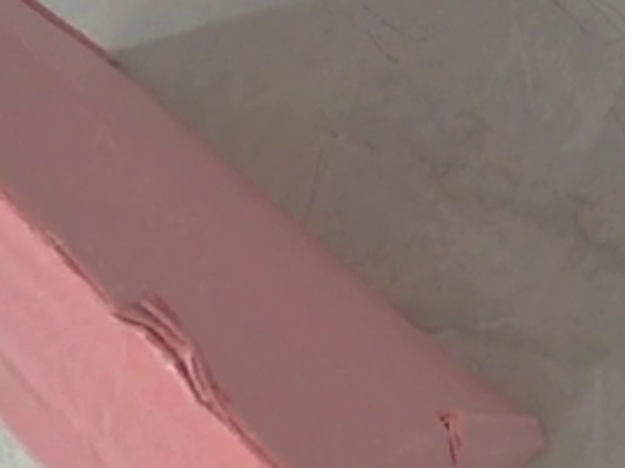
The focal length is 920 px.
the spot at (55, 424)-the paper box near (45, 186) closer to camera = the paper box near (45, 186)
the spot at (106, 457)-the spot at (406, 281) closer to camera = the spot at (106, 457)
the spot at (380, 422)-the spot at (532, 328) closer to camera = the spot at (380, 422)
